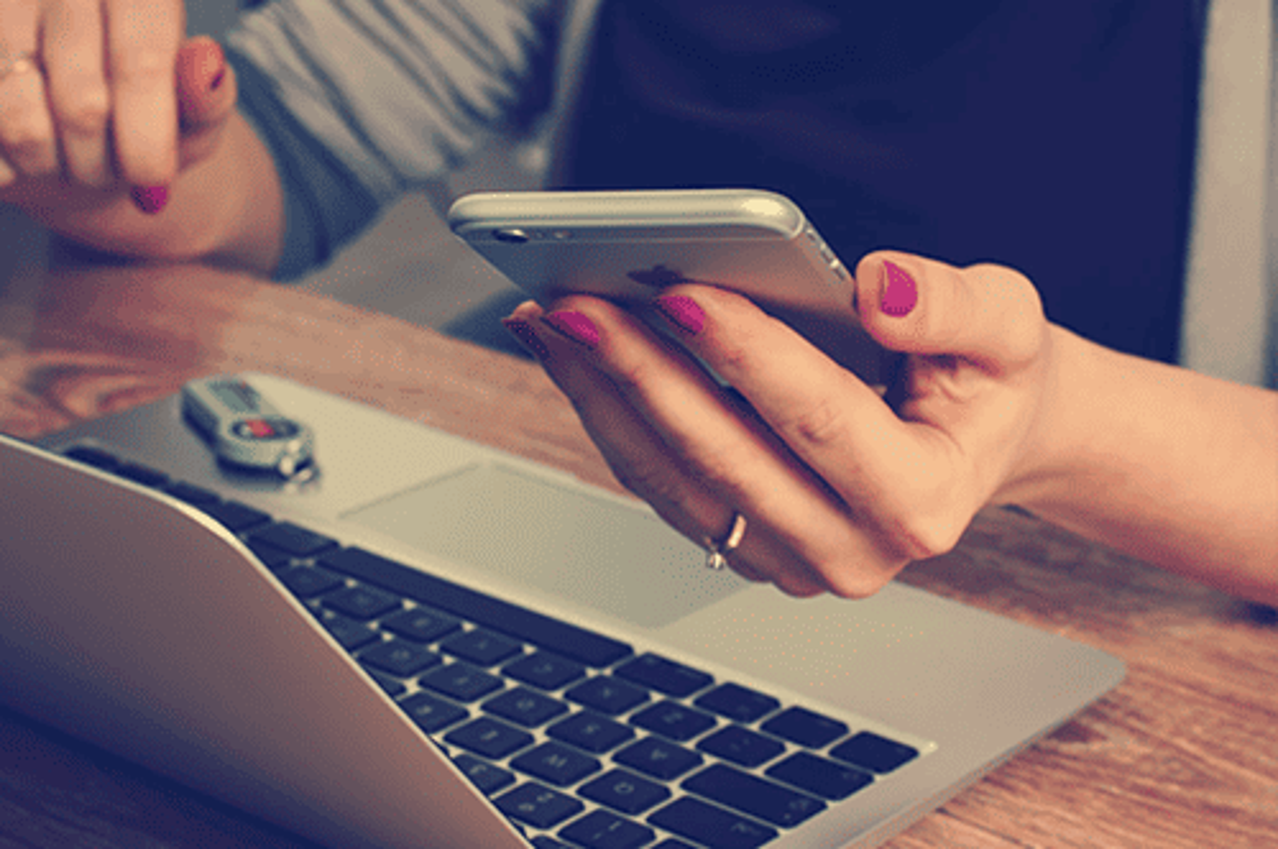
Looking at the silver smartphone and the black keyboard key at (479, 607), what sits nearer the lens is the silver smartphone.
